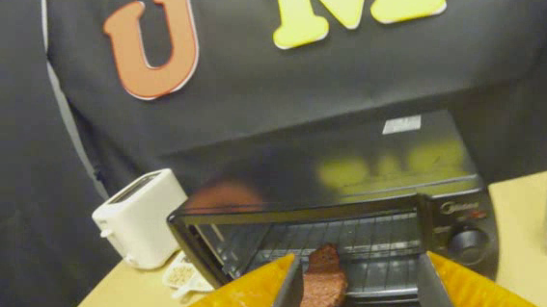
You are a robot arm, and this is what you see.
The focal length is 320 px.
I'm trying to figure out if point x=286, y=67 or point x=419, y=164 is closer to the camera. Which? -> point x=419, y=164
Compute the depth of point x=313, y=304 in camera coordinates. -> 316mm
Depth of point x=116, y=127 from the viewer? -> 800mm
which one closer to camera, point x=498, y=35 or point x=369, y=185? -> point x=369, y=185
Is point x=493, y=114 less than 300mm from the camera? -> no
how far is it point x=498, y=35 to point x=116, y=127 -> 958mm
